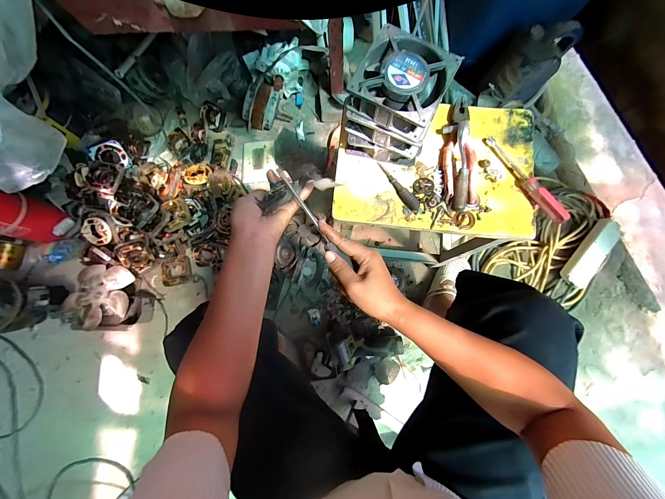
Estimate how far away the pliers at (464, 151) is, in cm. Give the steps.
Edge pixels: (464, 97), (463, 210)
Actual size parallel to the image plane ≈ 18.9 cm
Size in pixels = √((464 − 463)² + (210 − 97)²) = 113 px
Focal length ≈ 280 px
Distance = focal length × actual size ÷ size in pixels = 280 × 18.9 ÷ 113 = 46.8 cm
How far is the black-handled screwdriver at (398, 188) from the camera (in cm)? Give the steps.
Edge pixels: (377, 164), (420, 207)
Actual size parallel to the image plane ≈ 10.0 cm
Size in pixels = √((420 − 377)² + (207 − 164)²) = 61 px
Distance = focal length × actual size ÷ size in pixels = 280 × 10.0 ÷ 61 = 45.9 cm
